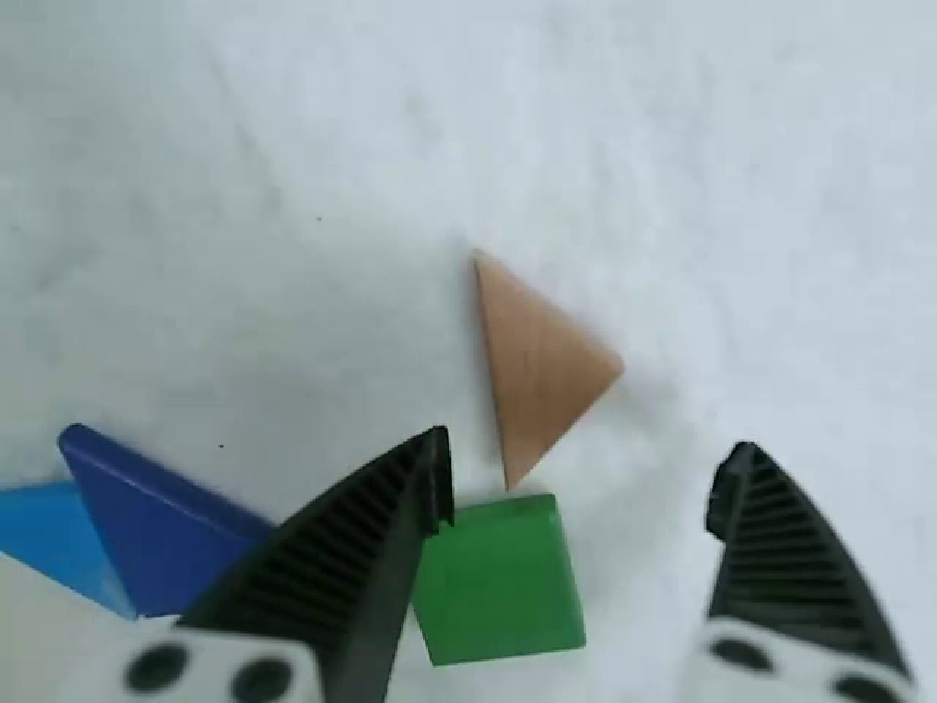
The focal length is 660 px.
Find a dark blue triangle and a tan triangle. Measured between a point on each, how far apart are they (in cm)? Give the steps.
Dark blue triangle: pixel (154, 535), depth ≈ 13.8 cm
Tan triangle: pixel (540, 368), depth ≈ 12.4 cm
Difference in the image plane ≈ 8.7 cm
Depth difference = 13.8 - 12.4 = 1.4 cm
Distance = √(difference in the image plane² + depth difference²) = √(8.7² + 1.4²) = 8.8 cm
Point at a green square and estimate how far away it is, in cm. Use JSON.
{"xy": [498, 579], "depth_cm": 13.9}
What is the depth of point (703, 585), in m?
0.146
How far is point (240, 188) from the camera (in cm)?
11.8
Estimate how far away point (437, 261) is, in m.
0.121
